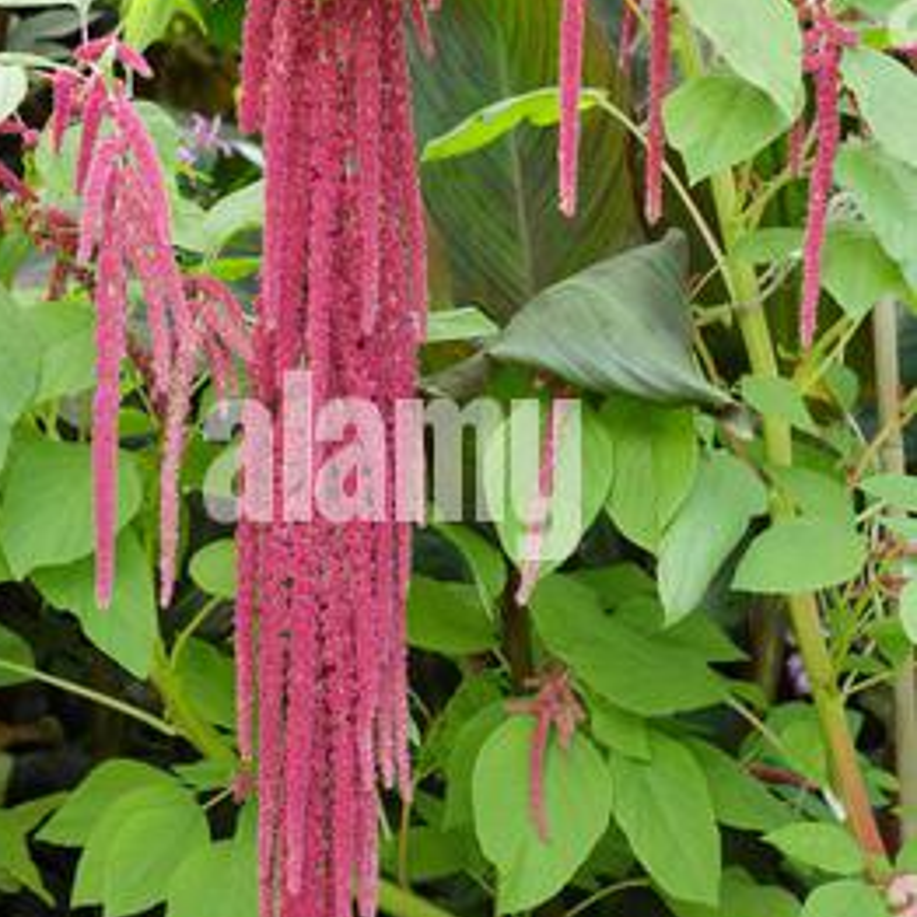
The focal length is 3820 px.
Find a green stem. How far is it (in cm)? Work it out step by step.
Pixel: (778, 516)
Edge pixels: (687, 33), (869, 859)
Size in the image = sqrt((869 - 687)^2 + (859 - 33)^2) = 846 px
Real size: about 41.0 cm
Distance from the camera = focal length * real size / size in the image = 3820 * 41.0 / 846 = 185.1 cm
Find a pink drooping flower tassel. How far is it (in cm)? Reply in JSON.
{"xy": [323, 484], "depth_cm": 162.6}
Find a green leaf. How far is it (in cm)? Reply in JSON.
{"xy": [519, 166], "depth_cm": 194.7}
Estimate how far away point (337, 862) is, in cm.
165.3
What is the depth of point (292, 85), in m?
1.58
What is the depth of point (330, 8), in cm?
159.5
